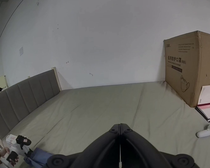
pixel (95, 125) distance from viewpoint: 48.6 cm
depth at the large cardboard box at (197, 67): 32.3 cm
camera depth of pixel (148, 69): 96.9 cm
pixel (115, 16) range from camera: 86.6 cm
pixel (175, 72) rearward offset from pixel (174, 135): 37.4 cm
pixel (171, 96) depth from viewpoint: 58.3 cm
